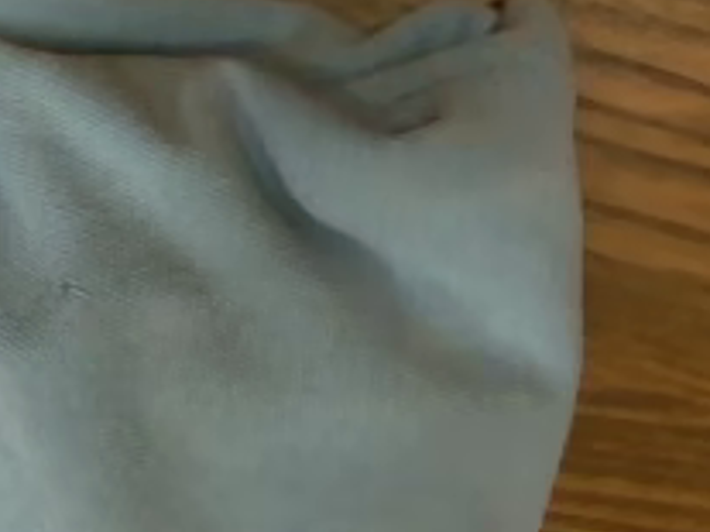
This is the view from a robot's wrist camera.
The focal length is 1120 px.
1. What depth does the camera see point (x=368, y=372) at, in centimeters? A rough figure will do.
18 cm
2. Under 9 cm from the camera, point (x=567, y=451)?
No
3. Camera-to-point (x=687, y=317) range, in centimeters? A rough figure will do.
19 cm
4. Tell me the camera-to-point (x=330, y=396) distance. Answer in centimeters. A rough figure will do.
18 cm
